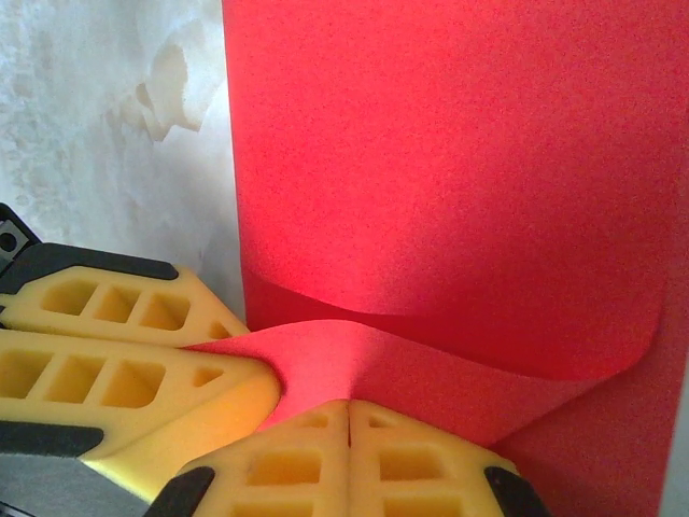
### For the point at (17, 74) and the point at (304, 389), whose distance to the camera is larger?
The farther one is the point at (17, 74).

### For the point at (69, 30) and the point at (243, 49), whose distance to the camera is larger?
The farther one is the point at (69, 30).

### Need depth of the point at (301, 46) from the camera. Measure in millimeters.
Roughly 86 mm.

